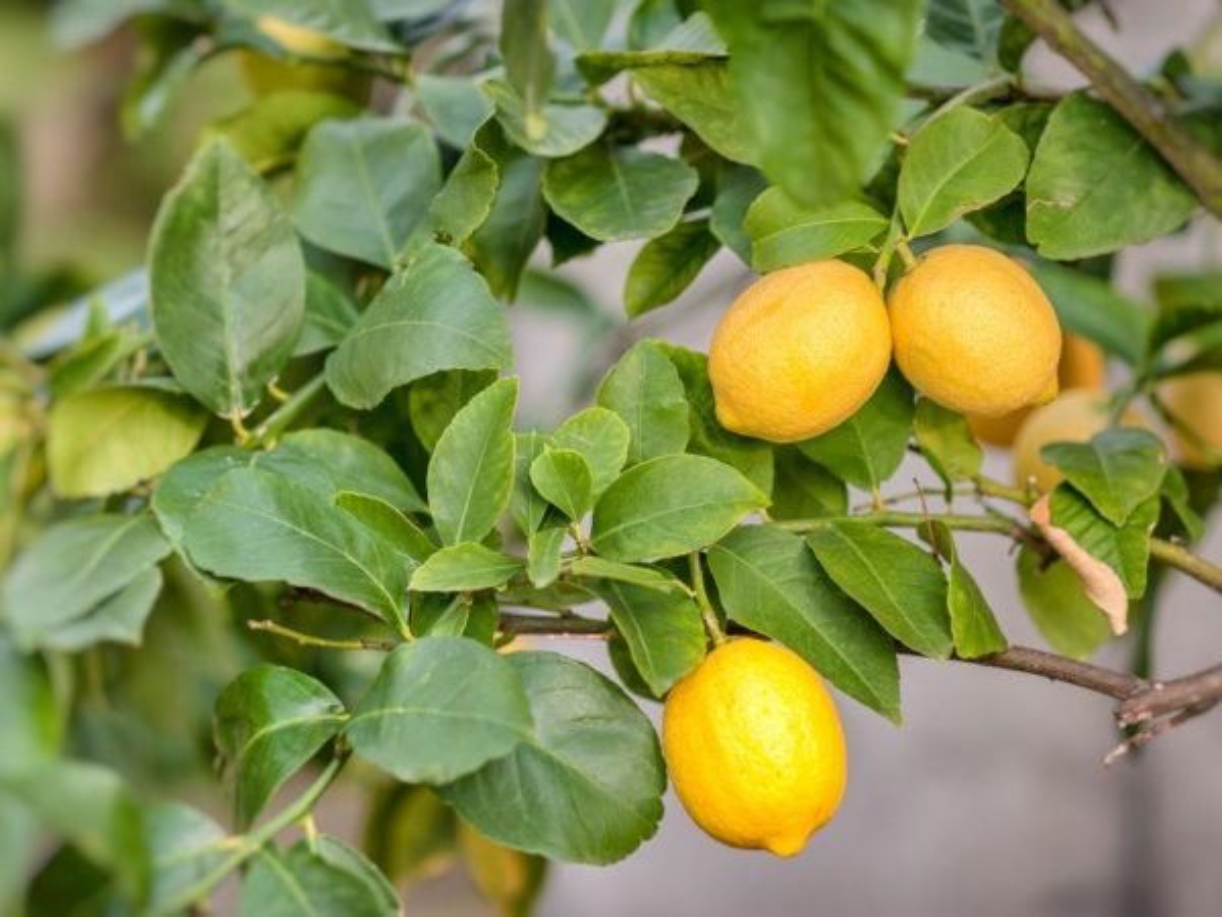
What distance is the lemon stem seen at (x=705, y=600) from the camera at in millimeters? No need to be exact.
Roughly 816 mm.
Measured side to side, is the green leaf seen at (x=225, y=282) larger than 100 mm? Answer yes or no.
no
Width of the yellow lemon seen at (x=756, y=746) please. Answer in millimeters. No need to be exact.
That'd be about 60 mm.
Can you measure the yellow lemon seen at (x=756, y=746) to the green leaf seen at (x=225, y=282) in millimeters? No need to be exact.
Best guess: 275 mm.
Work out how long the green leaf seen at (x=225, y=282) is. Answer in millimeters. No need to be exact.
Around 104 mm, longest side.
gripper aperture needed for the lemon stem seen at (x=705, y=600) in millimeters? No need to be exact.
It's about 4 mm across.
